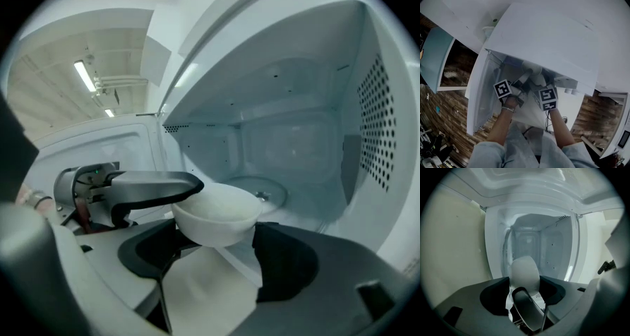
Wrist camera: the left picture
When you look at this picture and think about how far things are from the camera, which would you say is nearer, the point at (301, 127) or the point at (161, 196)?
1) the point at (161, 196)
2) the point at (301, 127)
1
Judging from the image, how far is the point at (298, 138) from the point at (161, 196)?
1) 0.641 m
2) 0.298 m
2
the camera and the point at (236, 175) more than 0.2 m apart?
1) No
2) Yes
2
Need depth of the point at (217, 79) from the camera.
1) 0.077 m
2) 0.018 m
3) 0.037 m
1
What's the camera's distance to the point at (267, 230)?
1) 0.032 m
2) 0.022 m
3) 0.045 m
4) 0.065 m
4
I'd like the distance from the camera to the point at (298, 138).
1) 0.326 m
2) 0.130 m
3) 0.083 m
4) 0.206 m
4
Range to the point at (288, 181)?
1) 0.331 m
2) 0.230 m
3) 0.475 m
2
